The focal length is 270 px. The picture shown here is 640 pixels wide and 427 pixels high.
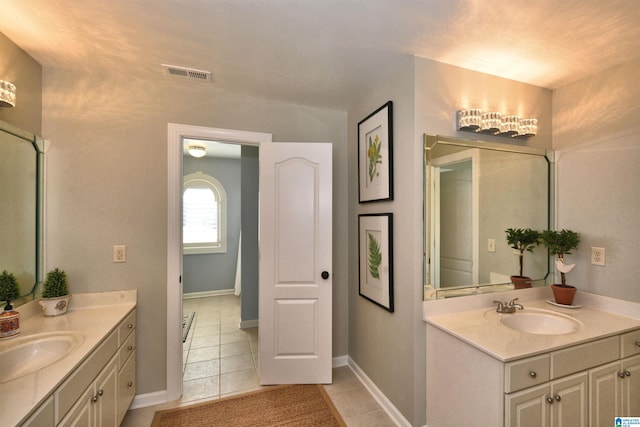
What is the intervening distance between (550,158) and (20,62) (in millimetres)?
3730

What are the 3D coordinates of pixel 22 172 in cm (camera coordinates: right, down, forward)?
(-183, -25, 166)

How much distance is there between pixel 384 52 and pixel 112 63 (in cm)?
181

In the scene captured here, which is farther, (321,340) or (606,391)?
(321,340)

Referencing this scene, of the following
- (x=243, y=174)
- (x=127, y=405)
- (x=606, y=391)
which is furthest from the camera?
(x=243, y=174)

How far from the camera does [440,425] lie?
161 cm

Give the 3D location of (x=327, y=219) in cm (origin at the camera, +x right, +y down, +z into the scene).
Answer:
(6, 5, 232)

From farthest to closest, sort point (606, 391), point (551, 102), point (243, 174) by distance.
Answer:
point (243, 174)
point (551, 102)
point (606, 391)

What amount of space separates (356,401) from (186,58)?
2.75 m

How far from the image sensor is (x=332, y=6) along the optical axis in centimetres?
132

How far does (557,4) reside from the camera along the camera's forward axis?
51.0 inches

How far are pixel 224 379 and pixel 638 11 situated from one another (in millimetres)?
3600

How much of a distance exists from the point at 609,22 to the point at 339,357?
9.86 ft

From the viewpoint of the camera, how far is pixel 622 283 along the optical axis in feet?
5.84

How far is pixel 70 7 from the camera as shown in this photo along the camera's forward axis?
1331 millimetres

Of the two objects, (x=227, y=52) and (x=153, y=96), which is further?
(x=153, y=96)

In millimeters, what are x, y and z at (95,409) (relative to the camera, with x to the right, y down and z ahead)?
(-1126, 983, 1354)

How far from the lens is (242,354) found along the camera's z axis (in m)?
2.81

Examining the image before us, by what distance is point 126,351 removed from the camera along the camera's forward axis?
1.81 m

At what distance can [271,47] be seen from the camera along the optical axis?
5.43 ft

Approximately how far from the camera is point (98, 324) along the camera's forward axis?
159 centimetres

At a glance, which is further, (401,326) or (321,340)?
(321,340)

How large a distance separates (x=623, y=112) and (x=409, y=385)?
7.55 feet
